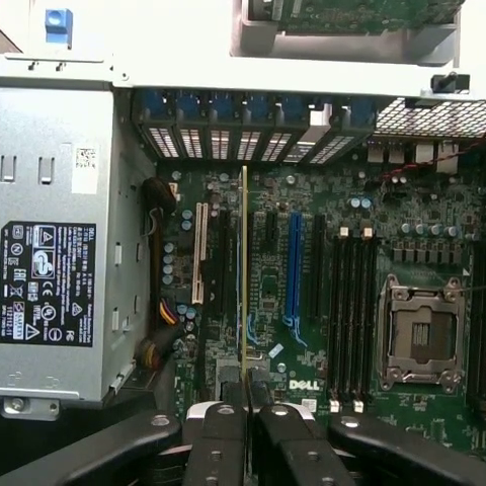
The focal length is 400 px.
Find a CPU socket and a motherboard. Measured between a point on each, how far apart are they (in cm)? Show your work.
CPU socket: pixel (421, 321), depth ≈ 34.5 cm
Motherboard: pixel (383, 314), depth ≈ 34.4 cm
Gap across the image ≈ 3.5 cm
Depth gap = 34.5 - 34.4 = 0.1 cm
Total distance = √(gap across the image² + depth gap²) = √(3.5² + 0.1²) = 3.5 cm
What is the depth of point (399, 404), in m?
0.348
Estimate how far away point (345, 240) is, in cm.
34.3
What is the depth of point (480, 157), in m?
0.343
